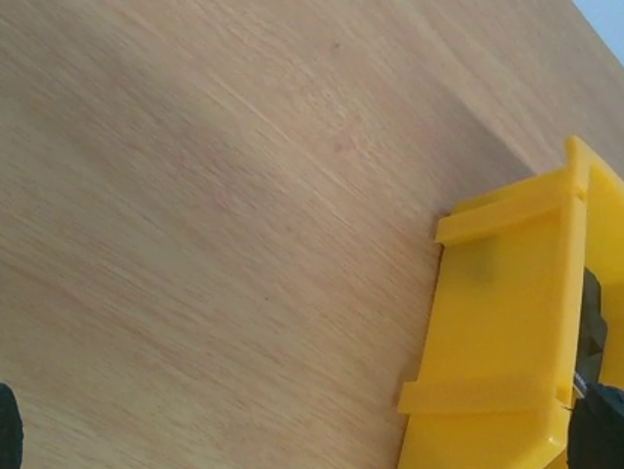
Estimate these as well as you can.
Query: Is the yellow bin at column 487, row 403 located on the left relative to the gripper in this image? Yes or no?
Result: no
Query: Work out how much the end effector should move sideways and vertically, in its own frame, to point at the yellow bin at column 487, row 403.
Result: 71 millimetres right and 87 millimetres down
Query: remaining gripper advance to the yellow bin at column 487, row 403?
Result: 95 millimetres
